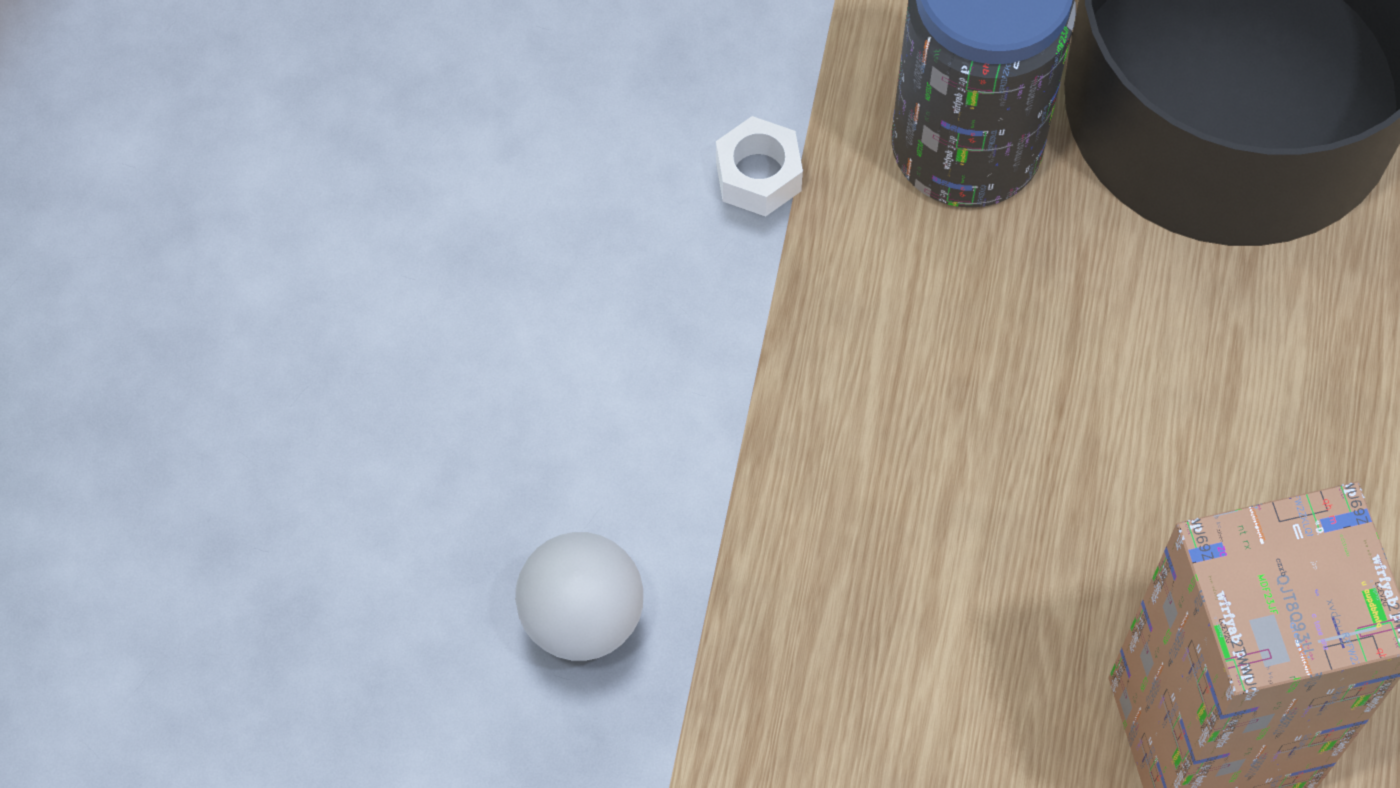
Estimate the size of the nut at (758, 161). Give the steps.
Physical size ~ 4.8 cm
Endpoints: (751, 117), (767, 214)
Size in the image = sqrt((767 - 751)**2 + (214 - 117)**2) = 98 px
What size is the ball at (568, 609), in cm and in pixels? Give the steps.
Physical size ~ 5.5 cm
Endpoints: (540, 645), (619, 546)
Size in the image = sqrt((619 - 540)**2 + (645 - 546)**2) = 127 px
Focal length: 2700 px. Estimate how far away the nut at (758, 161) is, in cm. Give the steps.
Distance = focal length * physical size / size in the image = 2700 * 4.8 / 98 = 132.2 cm
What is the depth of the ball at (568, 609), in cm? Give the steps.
Distance = focal length * physical size / size in the image = 2700 * 5.5 / 127 = 116.9 cm
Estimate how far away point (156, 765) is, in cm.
119.3
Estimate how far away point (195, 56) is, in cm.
134.0
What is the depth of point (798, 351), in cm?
127.3
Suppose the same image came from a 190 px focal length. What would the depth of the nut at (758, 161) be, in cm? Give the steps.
Distance = focal length * physical size / size in the image = 190 * 4.8 / 98 = 9.3 cm
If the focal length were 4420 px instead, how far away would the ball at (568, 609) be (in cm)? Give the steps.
Distance = focal length * physical size / size in the image = 4420 * 5.5 / 127 = 191.4 cm
